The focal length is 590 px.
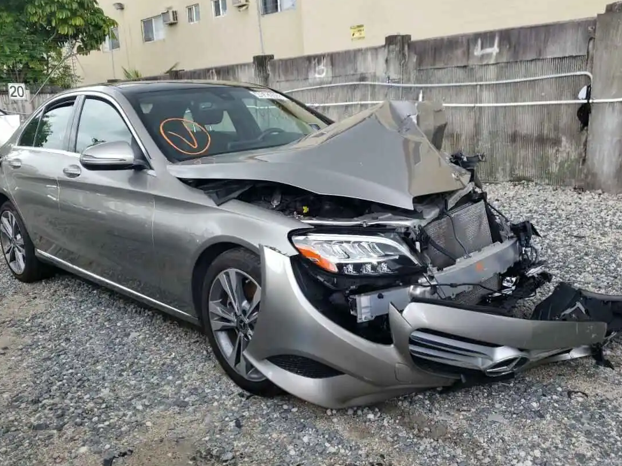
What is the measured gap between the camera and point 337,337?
2598mm

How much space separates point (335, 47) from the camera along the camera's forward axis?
51.1 feet

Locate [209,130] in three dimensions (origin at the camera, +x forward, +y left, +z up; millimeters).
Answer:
(3902, 666, 673)

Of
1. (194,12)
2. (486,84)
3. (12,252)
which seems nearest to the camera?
(12,252)

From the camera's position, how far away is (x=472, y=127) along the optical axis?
27.7ft

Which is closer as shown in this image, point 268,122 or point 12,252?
point 268,122

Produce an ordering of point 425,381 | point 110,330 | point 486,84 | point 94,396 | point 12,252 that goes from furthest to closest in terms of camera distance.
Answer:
point 486,84 → point 12,252 → point 110,330 → point 94,396 → point 425,381

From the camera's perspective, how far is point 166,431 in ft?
9.60

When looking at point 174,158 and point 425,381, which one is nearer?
point 425,381

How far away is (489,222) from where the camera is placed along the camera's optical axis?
3.38m

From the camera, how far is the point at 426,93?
29.1 feet

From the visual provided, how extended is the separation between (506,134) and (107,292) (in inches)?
224

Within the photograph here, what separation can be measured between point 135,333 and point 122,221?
845mm

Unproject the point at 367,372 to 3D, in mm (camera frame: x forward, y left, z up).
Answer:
(2594, -250, -616)

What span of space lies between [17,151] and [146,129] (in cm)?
224

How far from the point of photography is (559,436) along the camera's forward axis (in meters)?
2.64

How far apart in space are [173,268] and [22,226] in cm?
252

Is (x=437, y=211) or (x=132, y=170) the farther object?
(x=132, y=170)

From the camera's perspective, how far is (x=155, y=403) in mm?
3199

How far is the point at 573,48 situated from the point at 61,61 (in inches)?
635

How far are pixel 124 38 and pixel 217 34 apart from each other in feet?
22.1

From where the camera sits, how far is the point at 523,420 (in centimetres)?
277

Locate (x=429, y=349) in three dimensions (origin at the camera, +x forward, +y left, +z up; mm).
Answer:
(2558, -515, -510)
